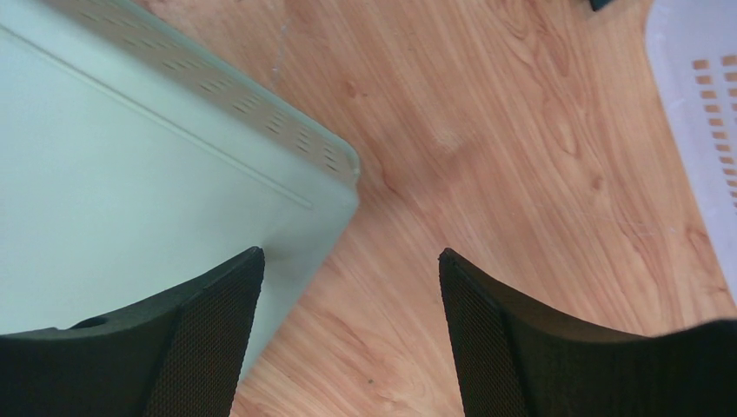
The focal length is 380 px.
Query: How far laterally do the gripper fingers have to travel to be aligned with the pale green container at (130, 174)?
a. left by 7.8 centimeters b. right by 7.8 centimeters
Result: a. left by 7.8 centimeters
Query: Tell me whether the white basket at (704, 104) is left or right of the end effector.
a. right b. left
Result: a. right
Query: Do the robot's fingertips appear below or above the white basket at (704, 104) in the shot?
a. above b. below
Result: b. below
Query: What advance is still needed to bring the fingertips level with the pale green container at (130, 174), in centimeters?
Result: 1.3 centimeters
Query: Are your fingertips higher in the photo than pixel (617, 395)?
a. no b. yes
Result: b. yes
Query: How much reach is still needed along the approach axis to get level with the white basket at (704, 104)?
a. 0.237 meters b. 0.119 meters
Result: b. 0.119 meters
